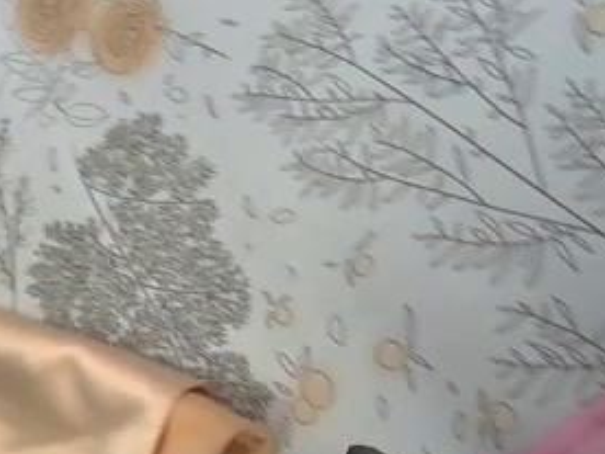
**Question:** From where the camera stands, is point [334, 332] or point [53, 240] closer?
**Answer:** point [334, 332]

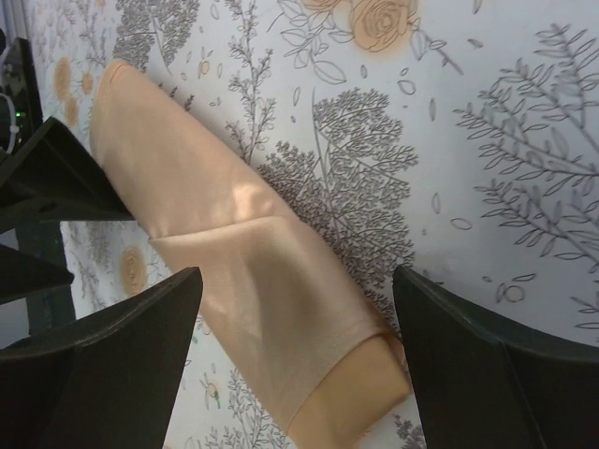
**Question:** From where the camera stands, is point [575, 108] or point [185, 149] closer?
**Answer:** point [575, 108]

